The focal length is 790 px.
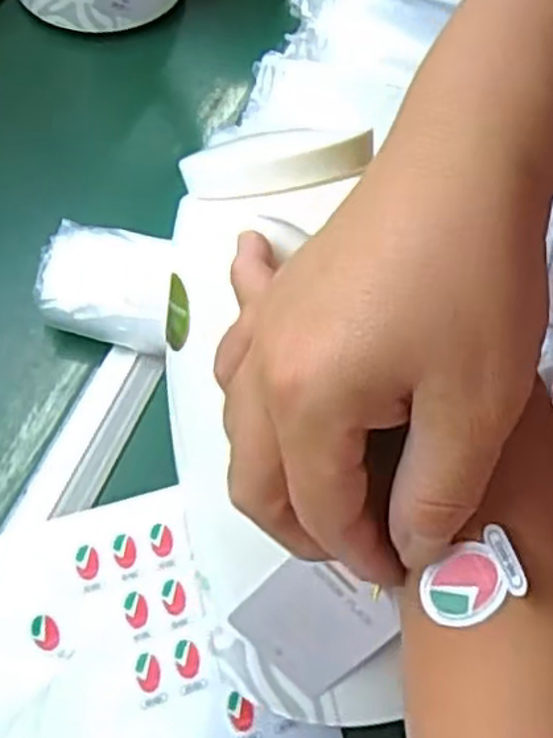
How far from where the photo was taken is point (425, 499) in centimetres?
21.2

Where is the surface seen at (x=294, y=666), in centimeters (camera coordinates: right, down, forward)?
(0.8, 12.0, 36.8)

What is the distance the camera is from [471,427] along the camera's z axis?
0.197m

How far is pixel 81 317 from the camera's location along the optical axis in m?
0.543

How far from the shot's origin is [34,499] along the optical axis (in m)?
0.521

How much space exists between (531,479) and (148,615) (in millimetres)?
325

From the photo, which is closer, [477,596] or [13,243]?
[477,596]

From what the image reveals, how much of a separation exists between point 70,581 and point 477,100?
40.0 centimetres

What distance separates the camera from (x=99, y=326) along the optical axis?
547mm

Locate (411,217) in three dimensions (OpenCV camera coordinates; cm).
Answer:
(3.4, -3.8, 19.4)

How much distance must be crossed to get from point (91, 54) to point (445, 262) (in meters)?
0.612

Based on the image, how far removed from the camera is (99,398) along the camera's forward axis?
0.555 metres

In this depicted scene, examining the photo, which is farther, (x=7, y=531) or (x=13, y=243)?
(x=13, y=243)

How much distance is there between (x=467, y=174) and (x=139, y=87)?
572 millimetres

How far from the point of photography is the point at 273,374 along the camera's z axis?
0.208 metres

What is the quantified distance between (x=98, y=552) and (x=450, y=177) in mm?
384

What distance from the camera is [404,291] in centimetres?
19.2

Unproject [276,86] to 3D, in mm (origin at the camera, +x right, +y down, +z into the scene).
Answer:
(0, -210, 560)

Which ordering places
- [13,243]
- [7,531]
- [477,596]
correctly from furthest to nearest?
[13,243]
[7,531]
[477,596]

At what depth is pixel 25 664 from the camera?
0.483 meters

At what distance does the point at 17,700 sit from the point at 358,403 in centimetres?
35.8

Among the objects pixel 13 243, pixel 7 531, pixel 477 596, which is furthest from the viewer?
pixel 13 243
